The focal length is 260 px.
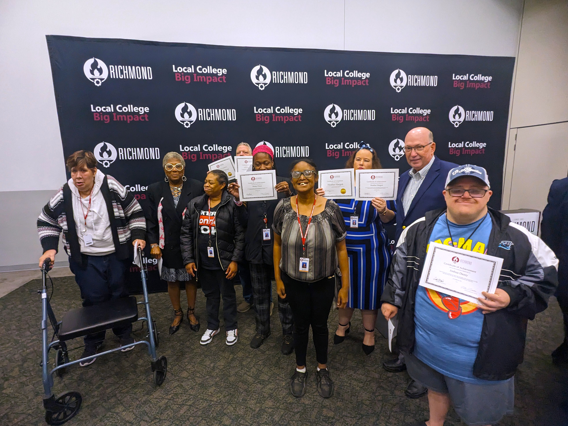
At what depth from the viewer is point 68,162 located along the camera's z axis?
218 centimetres

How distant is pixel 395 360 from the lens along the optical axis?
2.42m

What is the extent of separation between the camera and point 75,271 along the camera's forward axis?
7.83ft

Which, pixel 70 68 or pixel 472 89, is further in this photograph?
pixel 472 89

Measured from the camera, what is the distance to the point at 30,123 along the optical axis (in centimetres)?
421

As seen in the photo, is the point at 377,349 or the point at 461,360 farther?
the point at 377,349

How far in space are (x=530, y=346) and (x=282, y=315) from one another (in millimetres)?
2524

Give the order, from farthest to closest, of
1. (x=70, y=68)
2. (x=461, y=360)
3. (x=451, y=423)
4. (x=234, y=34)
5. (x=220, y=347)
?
(x=234, y=34) > (x=70, y=68) > (x=220, y=347) > (x=451, y=423) > (x=461, y=360)

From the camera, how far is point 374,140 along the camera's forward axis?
438cm

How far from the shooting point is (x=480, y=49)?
486 centimetres

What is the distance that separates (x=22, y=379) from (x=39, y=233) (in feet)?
4.48

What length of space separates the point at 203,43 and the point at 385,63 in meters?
2.91

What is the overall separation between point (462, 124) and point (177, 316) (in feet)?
17.9

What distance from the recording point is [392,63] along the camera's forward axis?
425cm

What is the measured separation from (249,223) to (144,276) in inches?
42.2

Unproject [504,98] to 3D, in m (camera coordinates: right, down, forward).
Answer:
(3.94, -2.05, 4.68)

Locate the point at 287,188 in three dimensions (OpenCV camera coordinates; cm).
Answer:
(3, -24, 253)

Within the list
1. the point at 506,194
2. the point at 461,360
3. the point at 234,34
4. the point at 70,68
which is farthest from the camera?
the point at 506,194

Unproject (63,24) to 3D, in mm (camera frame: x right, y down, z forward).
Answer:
(-3317, -2843, 3854)

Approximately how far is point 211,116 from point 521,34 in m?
5.87

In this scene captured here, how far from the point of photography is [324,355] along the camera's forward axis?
211cm

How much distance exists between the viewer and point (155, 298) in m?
3.86

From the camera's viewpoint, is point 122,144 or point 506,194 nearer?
point 122,144
